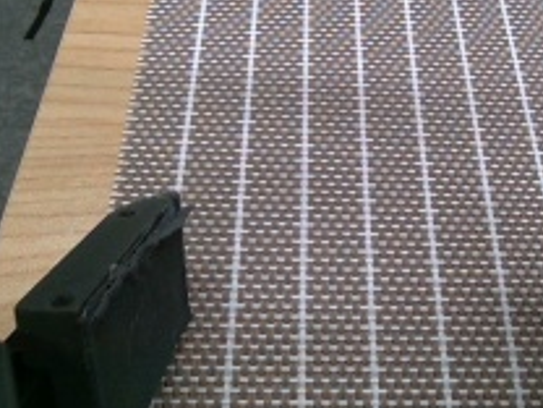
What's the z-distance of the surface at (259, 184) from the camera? 12.4 cm
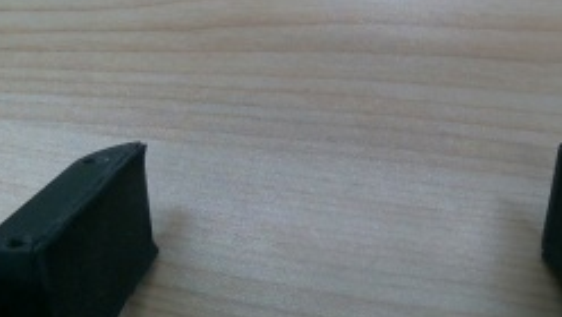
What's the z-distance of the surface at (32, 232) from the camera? 6.6 cm
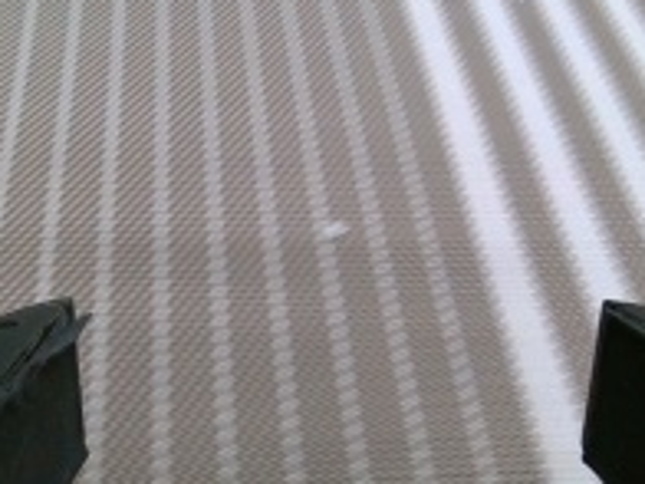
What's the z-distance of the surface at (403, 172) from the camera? 19.4 cm
